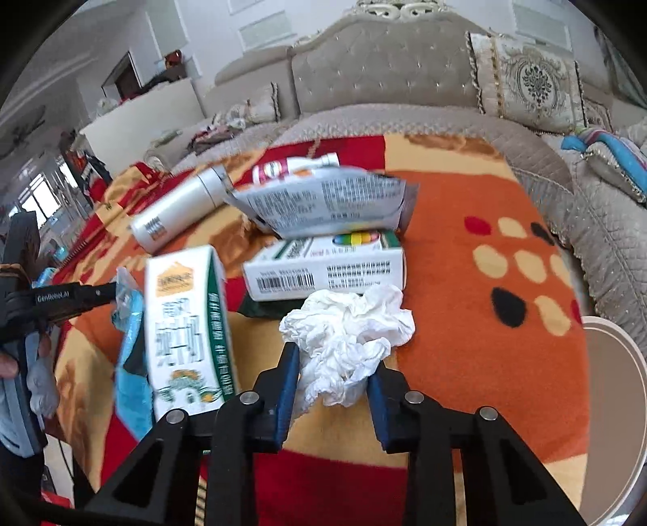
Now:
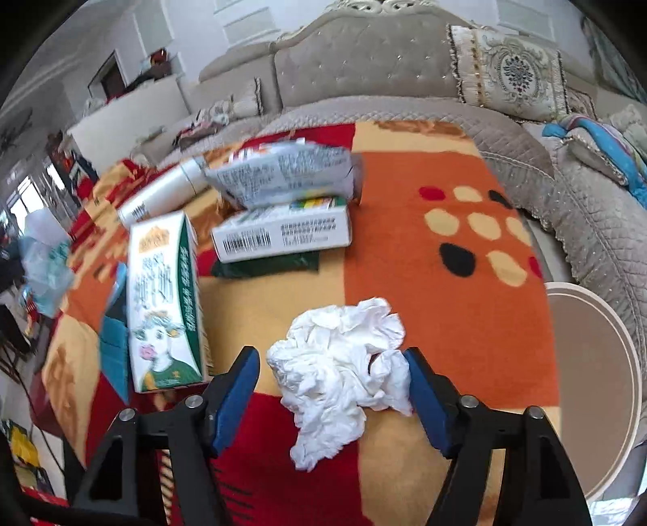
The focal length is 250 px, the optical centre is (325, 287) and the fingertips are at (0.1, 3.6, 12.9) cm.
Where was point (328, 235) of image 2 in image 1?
[381, 279]
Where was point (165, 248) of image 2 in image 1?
[191, 292]
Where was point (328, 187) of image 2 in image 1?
[377, 220]
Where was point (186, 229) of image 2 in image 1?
[213, 266]
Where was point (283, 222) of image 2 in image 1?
[330, 263]
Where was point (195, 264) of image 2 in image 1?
[226, 309]
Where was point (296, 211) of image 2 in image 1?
[343, 249]
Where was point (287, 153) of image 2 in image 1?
[333, 179]
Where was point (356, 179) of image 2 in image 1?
[405, 211]
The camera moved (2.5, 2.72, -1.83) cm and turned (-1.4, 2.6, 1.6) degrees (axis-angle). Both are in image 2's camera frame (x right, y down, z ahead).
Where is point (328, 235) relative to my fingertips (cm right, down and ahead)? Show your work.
In image 1: (381, 279)
Lens distortion: small
Corrected for the turn = (381, 279) rotated by (1.4, -2.6, -1.6) degrees = (369, 272)
Disparity in x = 369 - 328 = 41 px
Pixels from centre = 369 - 325 = 44 px
Depth = (focal length × move right - pixels from centre × move ahead) / disparity = (250 × 2.5 - 44 × (-1.83)) / 41 = (625 - (-80.52)) / 41 = 705.52 / 41 = 17.2 cm
Right of the camera = (x - centre x) × depth / focal length = (328 - 325) × 17.2 / 250 = 0.2 cm
Down from the camera = (y - centre y) × depth / focal length = (235 - 287) × 17.2 / 250 = -3.6 cm
Offset = (right, down, depth) - fingertips = (0.2, -3.6, 17.2) - (0.1, 3.6, 12.9) = (0.1, -7.2, 4.3) cm
Between the fingers? no
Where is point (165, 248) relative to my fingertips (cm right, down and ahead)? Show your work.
In image 1: (191, 292)
Lens distortion: too large to triangulate
Estimated depth ≈ 13.7 cm
Right of the camera ≈ -10.4 cm
Down from the camera ≈ -2.5 cm
Offset = (right, down, depth) - fingertips = (-10.4, -2.5, 13.7) - (0.1, 3.6, 12.9) = (-10.5, -6.1, 0.8) cm
Between the fingers? no
